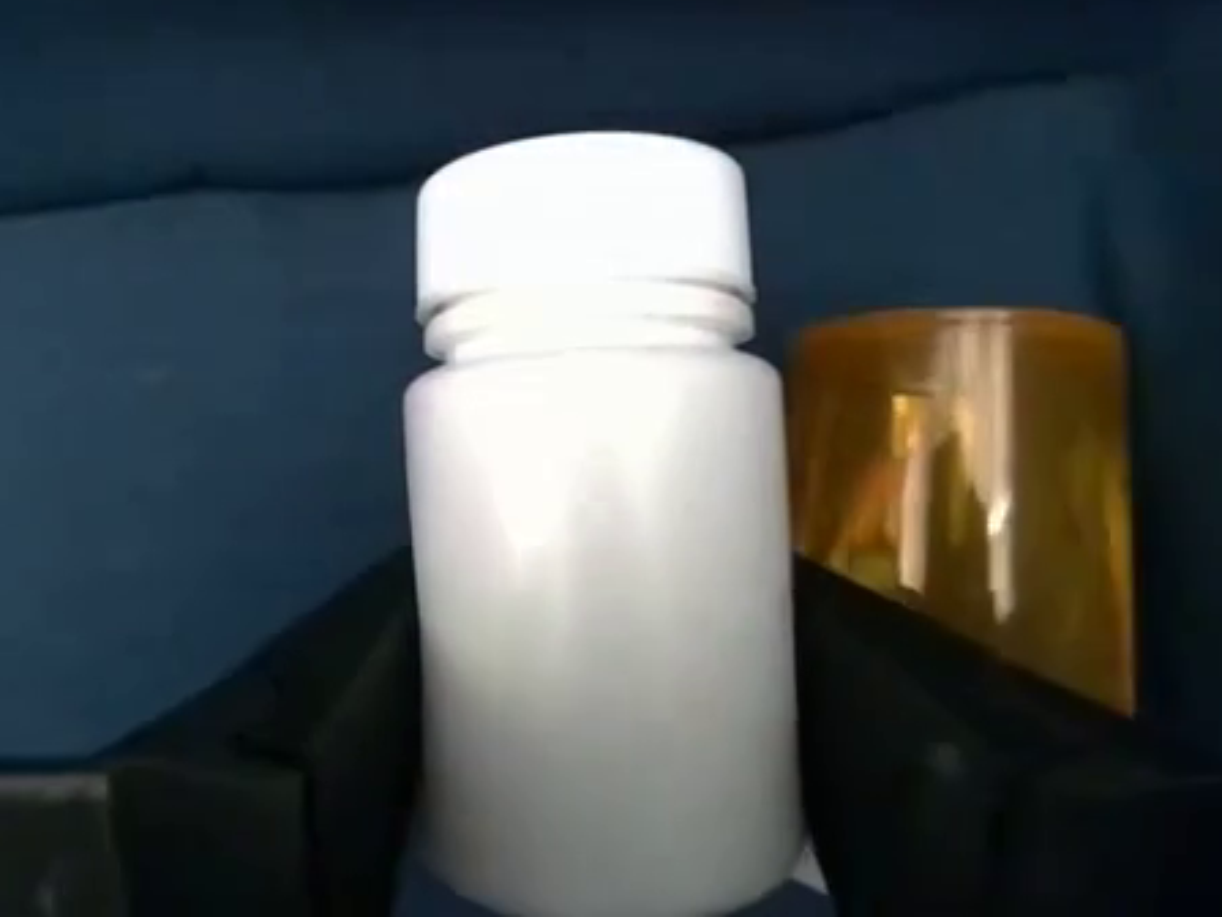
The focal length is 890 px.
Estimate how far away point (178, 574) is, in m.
0.137
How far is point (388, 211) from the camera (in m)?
0.141
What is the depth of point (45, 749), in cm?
13.6
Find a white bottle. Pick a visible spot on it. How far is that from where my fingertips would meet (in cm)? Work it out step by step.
Where the fingertips would meet: pixel (587, 583), depth ~ 10.9 cm
White bottle: pixel (579, 563), depth ~ 7.8 cm
Ahead = object depth - fingertip depth = 7.8 - 10.9 = -3.1 cm
Right of the fingertips ~ -0.4 cm
Down from the fingertips ~ -0.7 cm
Total distance = sqrt(ahead**2 + right**2 + down**2) = sqrt((-3.1)**2 + (-0.4)**2 + (-0.7)**2) = 3.2 cm
